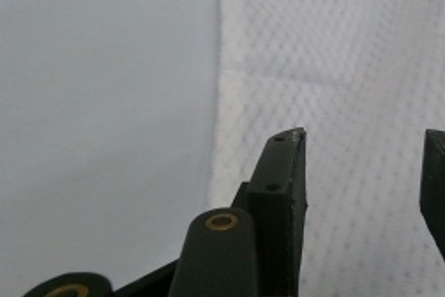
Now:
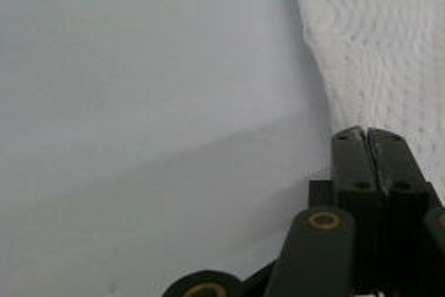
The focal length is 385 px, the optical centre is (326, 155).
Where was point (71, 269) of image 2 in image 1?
out of view
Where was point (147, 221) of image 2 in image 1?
out of view
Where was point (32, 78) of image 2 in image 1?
out of view
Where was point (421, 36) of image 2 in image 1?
[305, 86]
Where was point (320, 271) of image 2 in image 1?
on the gripper
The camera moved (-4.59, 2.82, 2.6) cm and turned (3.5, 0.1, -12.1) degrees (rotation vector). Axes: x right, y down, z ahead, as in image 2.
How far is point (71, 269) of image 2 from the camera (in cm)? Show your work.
Match in image 1: out of view, so can't triangulate
Estimated depth: about 8.9 cm
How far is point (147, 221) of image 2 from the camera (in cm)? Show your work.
Match in image 1: out of view, so can't triangulate
Estimated depth: about 9.8 cm
